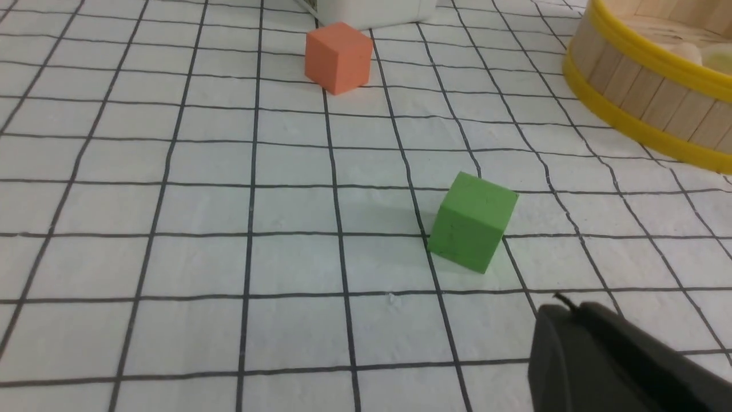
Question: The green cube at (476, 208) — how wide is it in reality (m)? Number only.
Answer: 0.034

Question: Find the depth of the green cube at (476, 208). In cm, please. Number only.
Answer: 26.3

